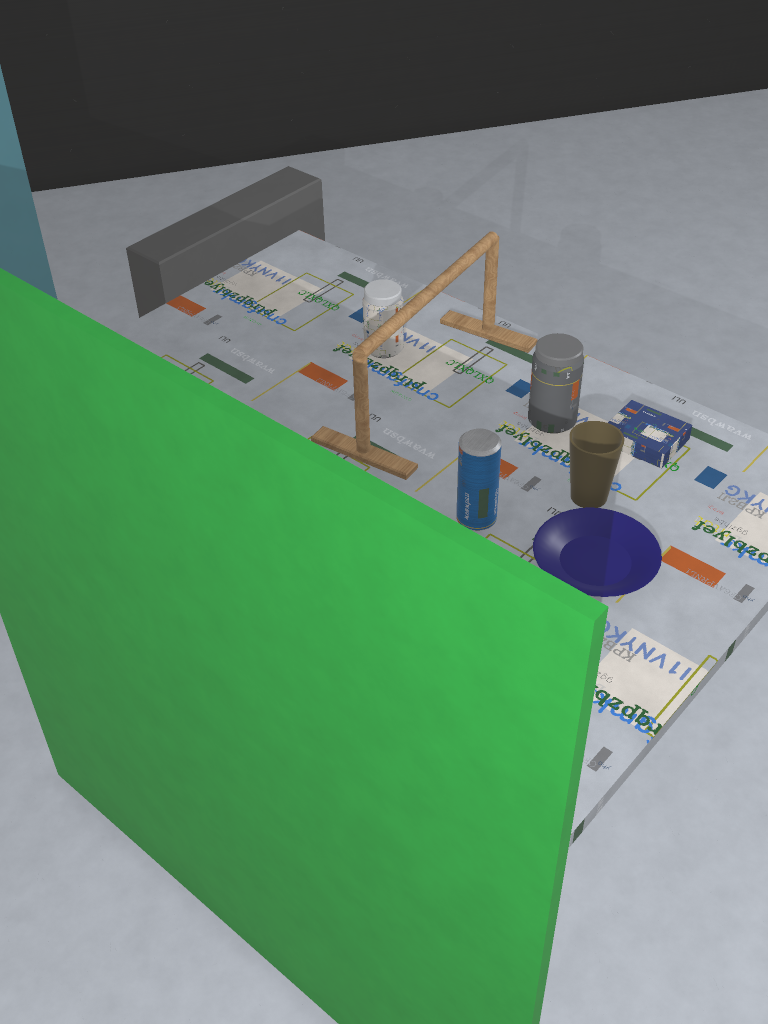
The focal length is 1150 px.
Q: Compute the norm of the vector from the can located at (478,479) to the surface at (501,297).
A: Roughly 2.21 m.
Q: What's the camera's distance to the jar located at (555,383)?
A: Roughly 1.58 m.
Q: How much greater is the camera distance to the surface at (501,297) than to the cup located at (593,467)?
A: Roughly 2.07 m.
